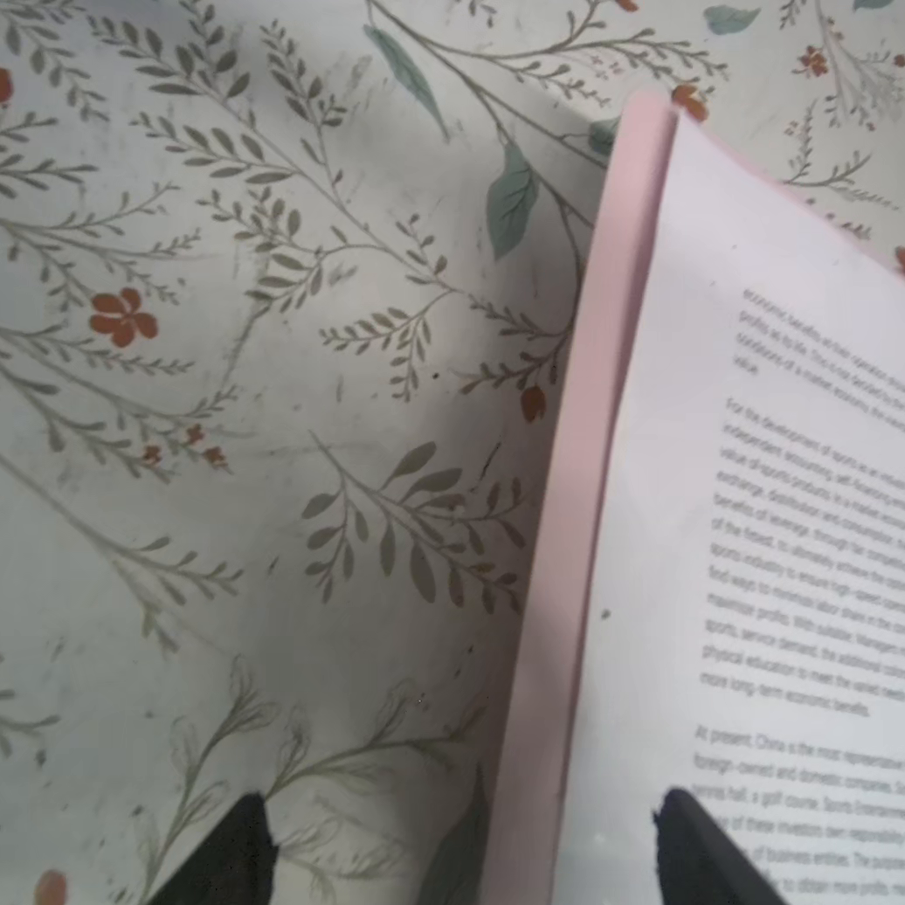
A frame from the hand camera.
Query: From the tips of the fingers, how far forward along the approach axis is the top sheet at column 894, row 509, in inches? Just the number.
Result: 3.9
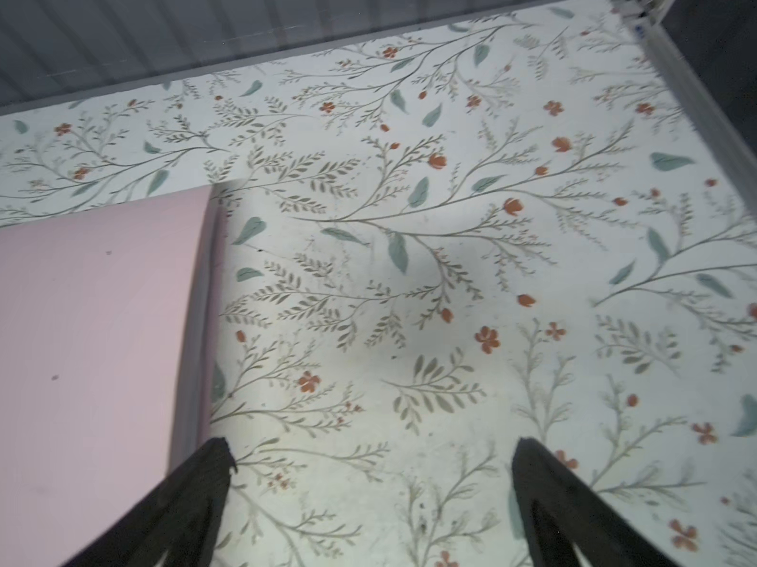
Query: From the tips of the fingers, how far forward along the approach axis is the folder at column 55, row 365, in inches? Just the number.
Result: 4.6
